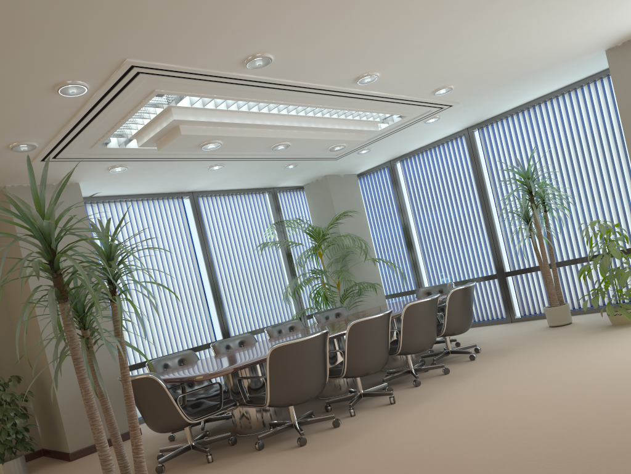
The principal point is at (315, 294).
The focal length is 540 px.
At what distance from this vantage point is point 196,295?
320 inches

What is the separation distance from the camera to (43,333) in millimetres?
5853

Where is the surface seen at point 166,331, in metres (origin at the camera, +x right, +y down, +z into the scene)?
(-2.11, 0.51, 7.67)

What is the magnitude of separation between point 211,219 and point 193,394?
11.4 feet

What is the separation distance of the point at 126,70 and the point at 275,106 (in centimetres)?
183

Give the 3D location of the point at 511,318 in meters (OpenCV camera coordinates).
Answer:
(2.99, 0.36, 8.30)

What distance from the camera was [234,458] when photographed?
4.48m

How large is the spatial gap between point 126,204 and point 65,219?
1467 mm

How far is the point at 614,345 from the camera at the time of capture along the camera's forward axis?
5.31 m

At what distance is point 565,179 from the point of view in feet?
24.6

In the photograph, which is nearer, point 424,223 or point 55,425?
point 55,425

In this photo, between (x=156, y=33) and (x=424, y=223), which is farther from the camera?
(x=424, y=223)

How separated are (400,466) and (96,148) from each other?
13.5ft

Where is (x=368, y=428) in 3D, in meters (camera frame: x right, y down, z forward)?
(0.43, 1.09, 4.45)

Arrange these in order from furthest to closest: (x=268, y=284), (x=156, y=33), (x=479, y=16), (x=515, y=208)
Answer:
1. (x=268, y=284)
2. (x=515, y=208)
3. (x=479, y=16)
4. (x=156, y=33)

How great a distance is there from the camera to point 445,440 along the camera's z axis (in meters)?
3.71

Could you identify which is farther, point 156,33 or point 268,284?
point 268,284

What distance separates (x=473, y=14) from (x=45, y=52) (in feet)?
10.4

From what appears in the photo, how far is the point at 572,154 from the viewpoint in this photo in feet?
24.3

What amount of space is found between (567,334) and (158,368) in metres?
4.70

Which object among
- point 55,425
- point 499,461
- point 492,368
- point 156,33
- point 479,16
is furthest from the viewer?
point 55,425

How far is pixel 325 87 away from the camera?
5129 mm

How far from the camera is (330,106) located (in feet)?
18.8
